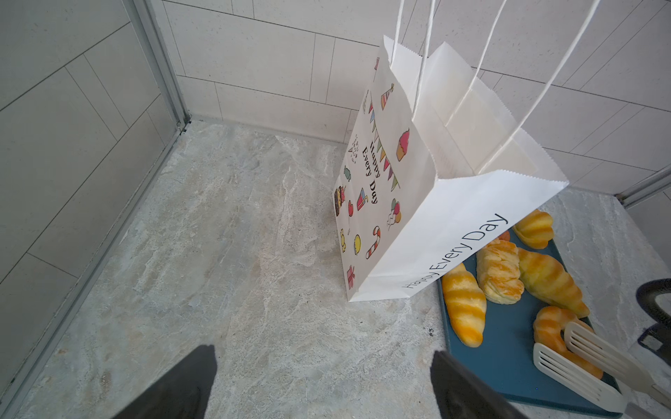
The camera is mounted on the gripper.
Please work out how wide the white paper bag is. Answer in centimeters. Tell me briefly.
About 26.8 cm, judging by the image.
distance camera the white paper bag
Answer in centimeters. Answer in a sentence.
The depth is 18.9 cm.
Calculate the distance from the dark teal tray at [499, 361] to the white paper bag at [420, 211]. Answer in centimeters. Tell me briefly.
Best guess: 34.1 cm.
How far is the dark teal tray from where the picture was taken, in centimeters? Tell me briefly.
Estimated at 36.8 cm.
